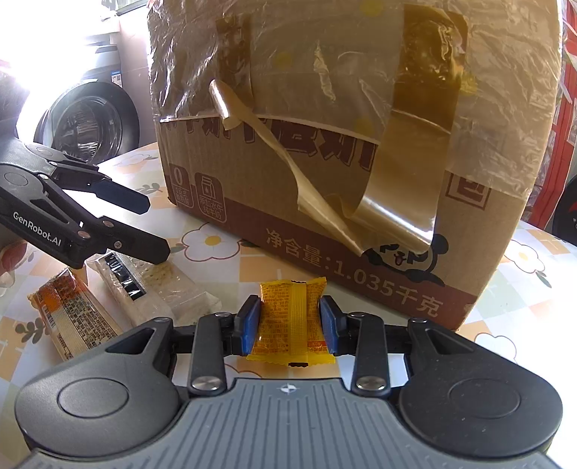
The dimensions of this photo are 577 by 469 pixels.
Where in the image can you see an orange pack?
[75,317]

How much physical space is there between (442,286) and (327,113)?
0.366ft

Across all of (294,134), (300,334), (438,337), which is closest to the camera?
(438,337)

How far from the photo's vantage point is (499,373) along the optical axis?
4.9 cm

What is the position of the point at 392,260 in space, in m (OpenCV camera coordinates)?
(0.059, 0.015, 0.150)

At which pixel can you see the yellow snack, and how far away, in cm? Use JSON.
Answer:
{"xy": [295, 317], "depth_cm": 13.4}

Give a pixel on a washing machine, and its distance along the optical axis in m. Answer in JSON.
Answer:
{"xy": [92, 118], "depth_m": 0.941}

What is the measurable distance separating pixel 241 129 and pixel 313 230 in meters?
0.080

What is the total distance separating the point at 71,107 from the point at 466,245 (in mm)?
1197

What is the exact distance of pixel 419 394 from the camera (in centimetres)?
4.9

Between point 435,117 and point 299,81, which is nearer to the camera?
point 435,117

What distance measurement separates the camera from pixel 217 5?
12.7 cm

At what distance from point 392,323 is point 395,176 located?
106mm

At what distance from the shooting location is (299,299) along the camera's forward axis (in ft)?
0.460

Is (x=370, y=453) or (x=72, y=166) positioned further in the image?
(x=72, y=166)

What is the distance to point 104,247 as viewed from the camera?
0.141 m

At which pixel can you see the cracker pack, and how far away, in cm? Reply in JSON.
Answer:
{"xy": [141, 283], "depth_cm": 16.3}

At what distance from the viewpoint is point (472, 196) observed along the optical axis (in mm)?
107

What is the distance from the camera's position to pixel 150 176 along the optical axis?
1.151ft

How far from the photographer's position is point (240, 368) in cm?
12.5

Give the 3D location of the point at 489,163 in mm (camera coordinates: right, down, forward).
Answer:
(86, -31, 95)
